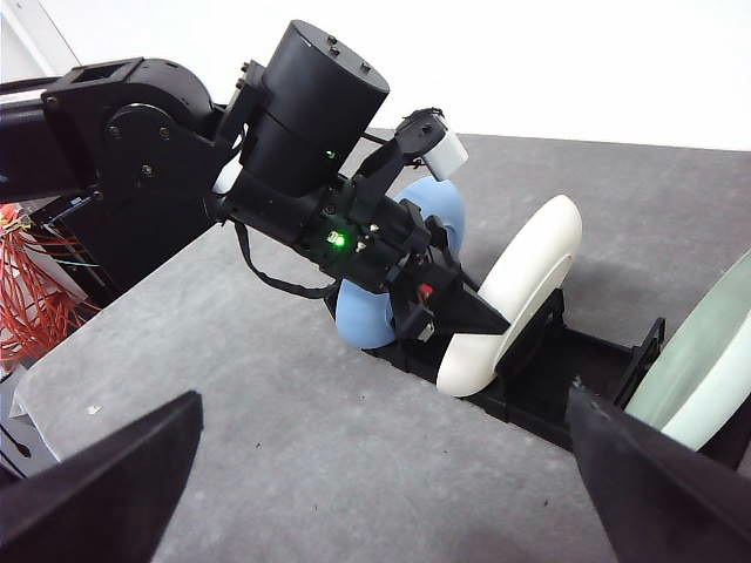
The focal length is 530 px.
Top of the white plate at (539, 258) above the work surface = 19.0 centimetres
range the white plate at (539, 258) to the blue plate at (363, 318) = 18.5 centimetres
